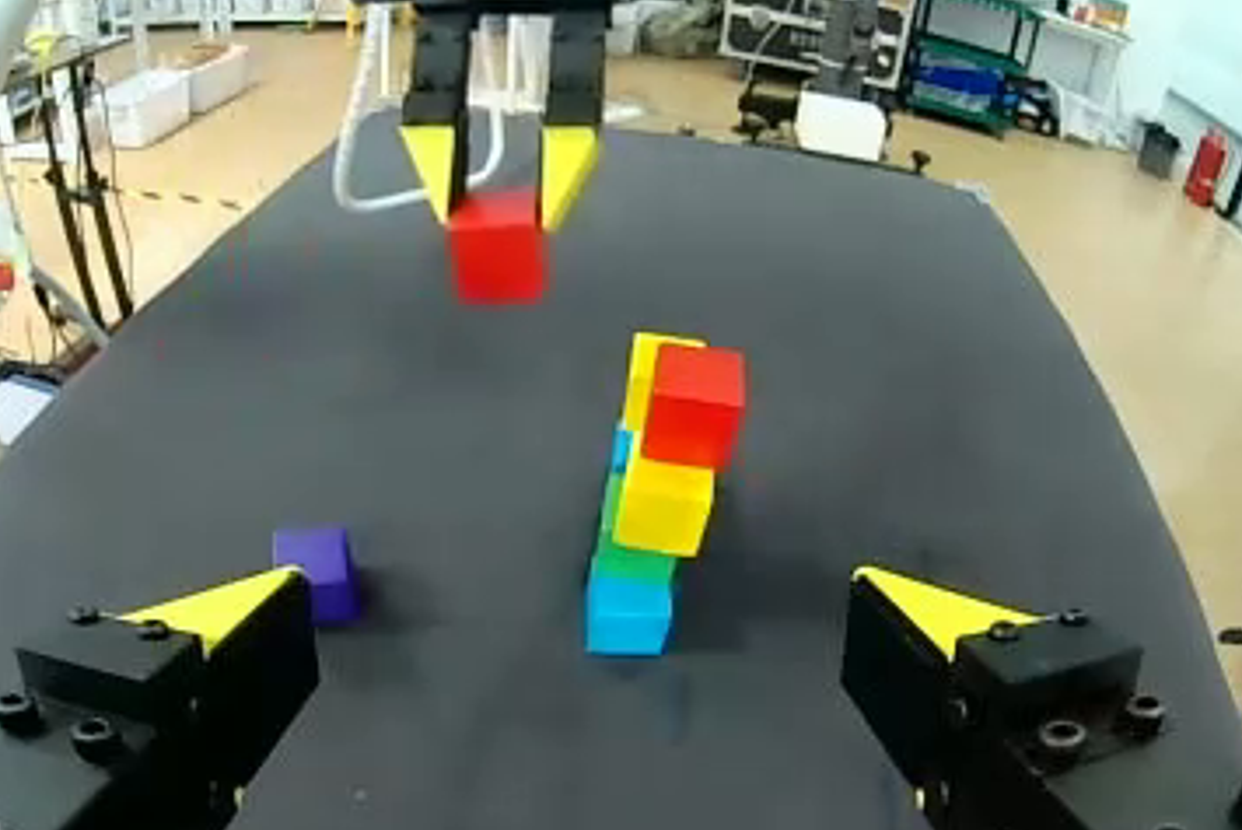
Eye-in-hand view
1. What depth would a depth sensor at the camera report for the purple cube near (299, 548)?
a: 27 cm
b: 17 cm
c: 11 cm
a: 27 cm
2. Measure the width of the red cube near (697, 400) from the image.
a: 4 cm
b: 7 cm
c: 10 cm
d: 3 cm
d: 3 cm
3. If you stretched a string from the yellow cube near (666, 506) straight to the purple cube near (299, 548), how long would it be?
a: 41 cm
b: 15 cm
c: 25 cm
d: 69 cm
b: 15 cm
4. Could you estimate how far the yellow cube near (666, 506) is from the camera?
a: 24 cm
b: 17 cm
a: 24 cm
